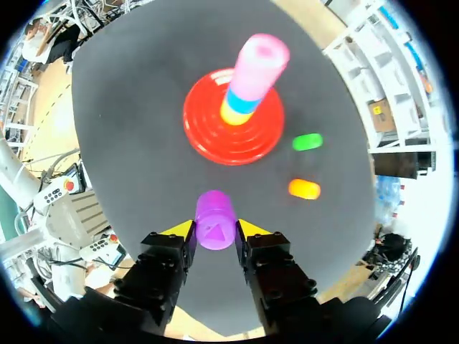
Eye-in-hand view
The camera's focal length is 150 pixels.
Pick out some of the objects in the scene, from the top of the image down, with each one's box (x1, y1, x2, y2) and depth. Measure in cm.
pink cylinder: [230, 34, 290, 101]; 8.6 cm
red round plate: [184, 70, 284, 166]; 23.2 cm
green cylinder: [293, 133, 323, 151]; 23.0 cm
yellow cylinder: [288, 179, 321, 199]; 22.7 cm

